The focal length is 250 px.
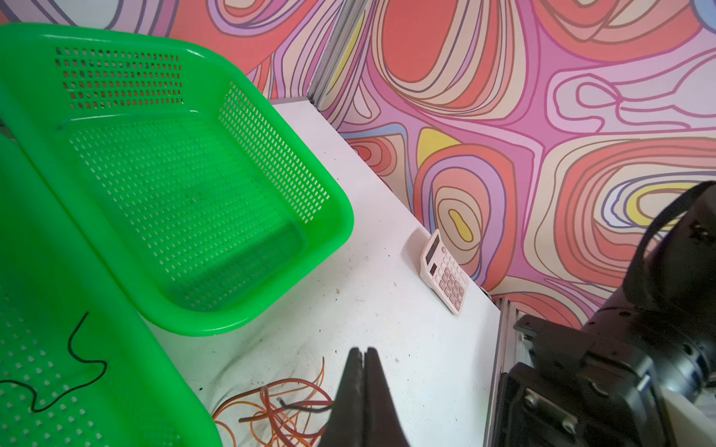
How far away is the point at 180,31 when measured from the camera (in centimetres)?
37.9

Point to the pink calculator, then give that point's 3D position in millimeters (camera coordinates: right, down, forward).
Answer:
(445,272), at (192, 100, 554)

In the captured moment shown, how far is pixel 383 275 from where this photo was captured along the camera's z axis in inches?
18.96

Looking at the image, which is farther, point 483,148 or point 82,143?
point 483,148

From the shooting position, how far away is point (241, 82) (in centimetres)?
40.9

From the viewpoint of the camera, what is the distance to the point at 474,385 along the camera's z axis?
45.8 cm

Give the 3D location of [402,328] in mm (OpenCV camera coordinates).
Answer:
(77, 170, 440)

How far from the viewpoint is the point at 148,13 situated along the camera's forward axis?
33.8cm

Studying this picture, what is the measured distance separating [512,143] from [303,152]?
431mm

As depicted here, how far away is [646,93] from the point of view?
1.323 feet

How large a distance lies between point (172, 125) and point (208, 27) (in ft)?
0.51

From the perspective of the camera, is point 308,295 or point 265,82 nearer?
point 308,295

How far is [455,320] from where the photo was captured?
0.52m

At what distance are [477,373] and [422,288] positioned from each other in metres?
0.17

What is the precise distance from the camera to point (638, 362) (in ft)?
0.39

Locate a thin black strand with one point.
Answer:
(84,361)

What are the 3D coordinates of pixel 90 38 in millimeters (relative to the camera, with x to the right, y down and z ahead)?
(-317, -206, 301)

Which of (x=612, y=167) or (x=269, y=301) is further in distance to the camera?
(x=612, y=167)

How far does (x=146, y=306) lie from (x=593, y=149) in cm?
68.1
